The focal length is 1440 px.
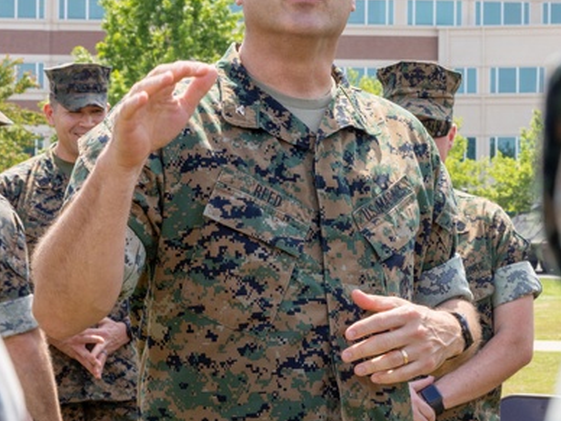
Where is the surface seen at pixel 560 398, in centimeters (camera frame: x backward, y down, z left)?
(-102, 13, -20)

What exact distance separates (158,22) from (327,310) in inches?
1304

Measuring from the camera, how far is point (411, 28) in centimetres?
5921

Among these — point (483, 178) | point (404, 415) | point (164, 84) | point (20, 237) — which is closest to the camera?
point (164, 84)

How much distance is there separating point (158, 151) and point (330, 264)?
0.54 m

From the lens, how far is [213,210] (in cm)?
375

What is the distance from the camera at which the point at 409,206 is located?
4082 mm

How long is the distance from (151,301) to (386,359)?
2.14 ft

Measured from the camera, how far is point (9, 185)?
8466mm

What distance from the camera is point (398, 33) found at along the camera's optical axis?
2325 inches

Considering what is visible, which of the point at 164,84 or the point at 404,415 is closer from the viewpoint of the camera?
the point at 164,84

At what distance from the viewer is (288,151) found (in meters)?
3.90

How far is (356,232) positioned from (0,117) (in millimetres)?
4855

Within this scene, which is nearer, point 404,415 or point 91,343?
point 404,415

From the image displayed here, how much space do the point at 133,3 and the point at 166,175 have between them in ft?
109

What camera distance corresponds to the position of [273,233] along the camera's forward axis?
3757mm

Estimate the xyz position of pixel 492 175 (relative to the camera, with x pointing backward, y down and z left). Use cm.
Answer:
(-5258, -128, -780)

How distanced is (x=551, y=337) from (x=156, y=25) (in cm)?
1689

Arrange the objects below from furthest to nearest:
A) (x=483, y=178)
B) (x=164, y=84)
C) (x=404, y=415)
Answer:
(x=483, y=178) → (x=404, y=415) → (x=164, y=84)

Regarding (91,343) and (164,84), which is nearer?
(164,84)

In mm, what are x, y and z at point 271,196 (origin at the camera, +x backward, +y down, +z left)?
(-3816, -38, 24)

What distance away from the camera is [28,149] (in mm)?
40788

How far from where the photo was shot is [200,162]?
3798mm
